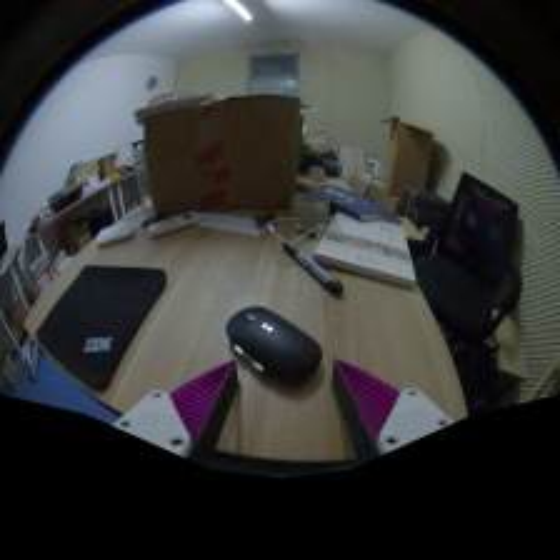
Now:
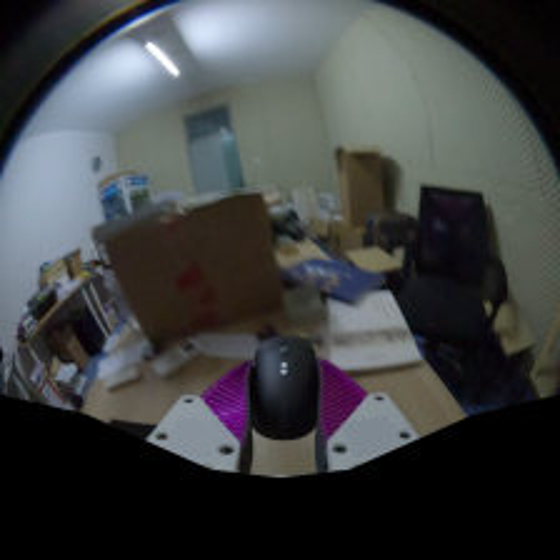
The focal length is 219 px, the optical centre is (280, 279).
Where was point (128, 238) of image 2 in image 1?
[167, 115]
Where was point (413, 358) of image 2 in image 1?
[407, 277]
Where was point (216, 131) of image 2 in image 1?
[280, 74]
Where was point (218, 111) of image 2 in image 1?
[287, 58]
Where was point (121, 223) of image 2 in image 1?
[163, 106]
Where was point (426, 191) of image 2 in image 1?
[466, 177]
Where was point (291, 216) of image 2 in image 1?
[330, 154]
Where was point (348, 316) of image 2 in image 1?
[351, 225]
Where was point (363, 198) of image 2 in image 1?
[407, 171]
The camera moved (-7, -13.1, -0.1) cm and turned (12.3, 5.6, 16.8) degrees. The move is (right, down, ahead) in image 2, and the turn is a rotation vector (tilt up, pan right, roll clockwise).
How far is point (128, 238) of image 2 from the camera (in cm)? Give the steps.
Same point in image 1: (167, 115)
Lens distortion: too large to triangulate
Depth ~ 40.6 cm
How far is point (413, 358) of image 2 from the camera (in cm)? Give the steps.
Same point in image 1: (407, 277)
Lens distortion: too large to triangulate
Depth ~ 31.7 cm
